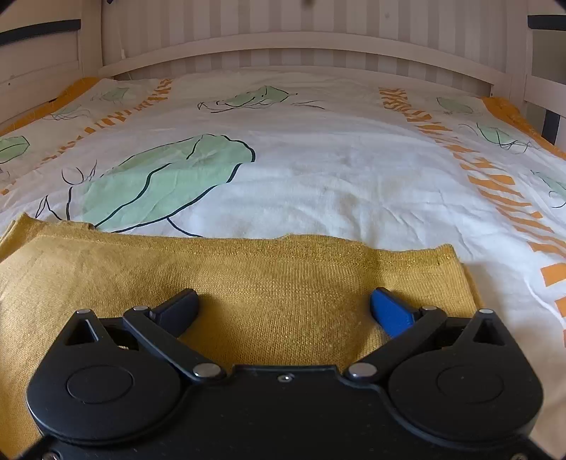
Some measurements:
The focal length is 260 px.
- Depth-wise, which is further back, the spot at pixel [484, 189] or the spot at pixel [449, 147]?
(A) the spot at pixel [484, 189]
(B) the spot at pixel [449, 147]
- (B) the spot at pixel [449, 147]
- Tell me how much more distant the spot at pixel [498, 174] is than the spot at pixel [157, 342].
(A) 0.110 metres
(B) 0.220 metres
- (B) 0.220 metres
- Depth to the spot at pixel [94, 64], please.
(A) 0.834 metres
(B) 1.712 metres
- (A) 0.834 metres
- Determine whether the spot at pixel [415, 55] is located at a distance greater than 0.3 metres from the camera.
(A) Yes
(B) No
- (A) Yes
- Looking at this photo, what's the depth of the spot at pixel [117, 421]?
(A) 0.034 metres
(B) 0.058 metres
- (A) 0.034 metres
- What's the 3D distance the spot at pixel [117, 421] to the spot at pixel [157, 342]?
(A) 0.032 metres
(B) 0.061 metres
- (A) 0.032 metres
